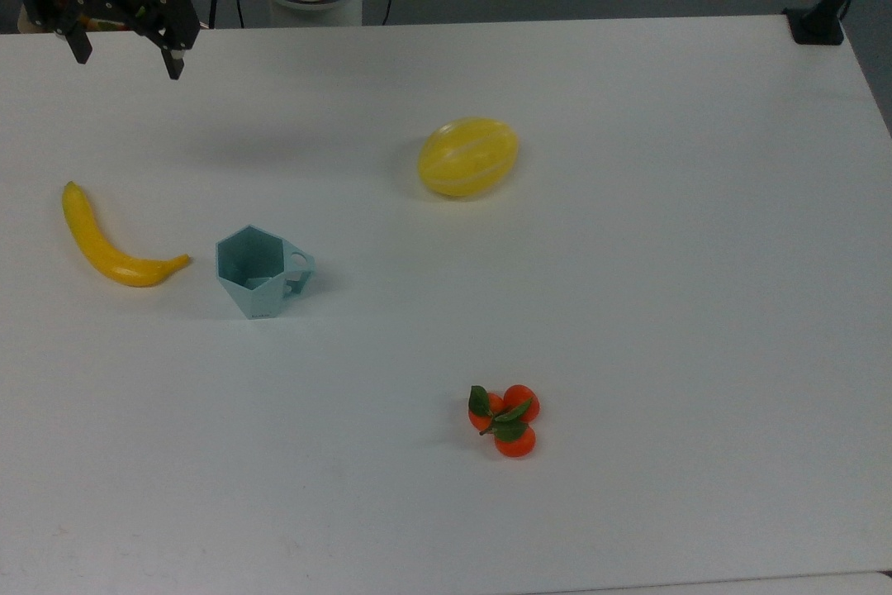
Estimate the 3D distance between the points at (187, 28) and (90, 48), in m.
0.122
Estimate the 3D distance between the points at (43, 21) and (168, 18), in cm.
12.8
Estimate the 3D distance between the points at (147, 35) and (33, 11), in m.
0.108
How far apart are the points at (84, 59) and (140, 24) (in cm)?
10.2
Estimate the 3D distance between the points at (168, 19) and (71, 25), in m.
0.096
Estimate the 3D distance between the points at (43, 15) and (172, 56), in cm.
11.6
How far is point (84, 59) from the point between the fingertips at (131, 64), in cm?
4.4
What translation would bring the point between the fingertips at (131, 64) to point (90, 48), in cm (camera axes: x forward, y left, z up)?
0.3, 4.1, 1.7
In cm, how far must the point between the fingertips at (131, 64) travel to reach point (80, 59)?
4.7
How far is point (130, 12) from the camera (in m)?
0.629
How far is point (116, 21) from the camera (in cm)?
64.3
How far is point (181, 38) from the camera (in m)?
0.644
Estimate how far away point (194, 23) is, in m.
0.654
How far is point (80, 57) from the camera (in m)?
0.697
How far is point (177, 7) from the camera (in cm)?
62.1
